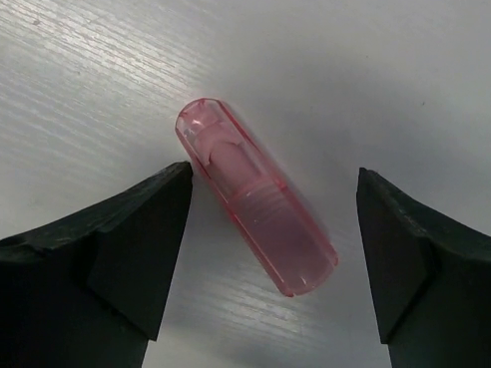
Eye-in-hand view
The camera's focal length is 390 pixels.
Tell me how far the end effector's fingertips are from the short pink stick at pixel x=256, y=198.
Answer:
1.1 cm
